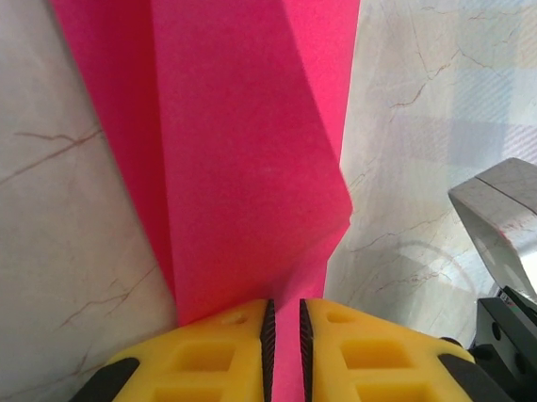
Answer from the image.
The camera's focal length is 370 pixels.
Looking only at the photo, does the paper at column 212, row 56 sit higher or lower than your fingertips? higher
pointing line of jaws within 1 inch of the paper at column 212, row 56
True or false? false
